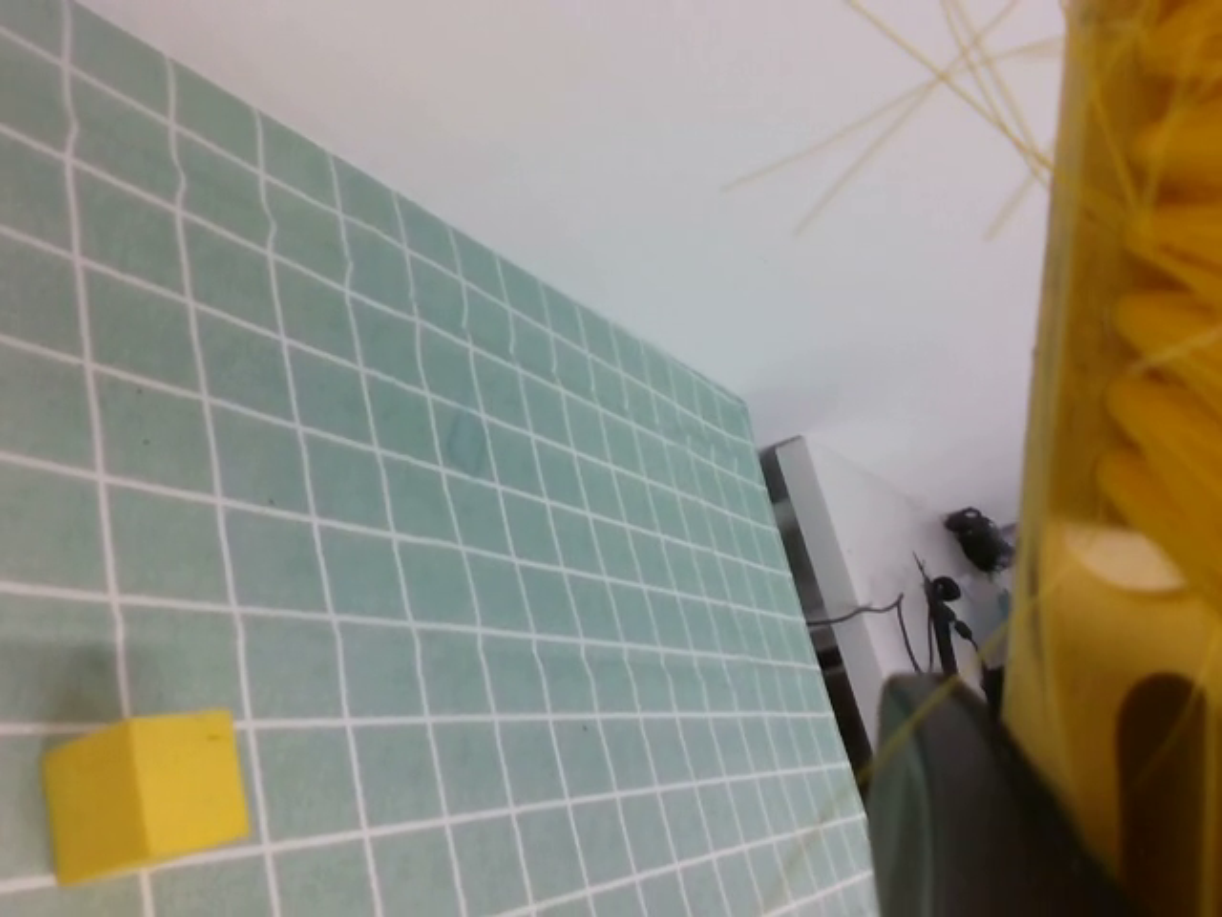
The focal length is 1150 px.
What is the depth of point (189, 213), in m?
0.50
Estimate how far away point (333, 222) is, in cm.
58.9
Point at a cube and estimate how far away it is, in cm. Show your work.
Position in the image: (142, 791)
Opposite edges: (127, 721), (159, 861)
Apparent span = sqrt((159 - 127)**2 + (861 - 721)**2) = 144 px
Real span ~ 3.9 cm
Depth = focal length * real span / apparent span = 1150 * 3.9 / 144 = 31.1 cm
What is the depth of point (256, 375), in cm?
50.2
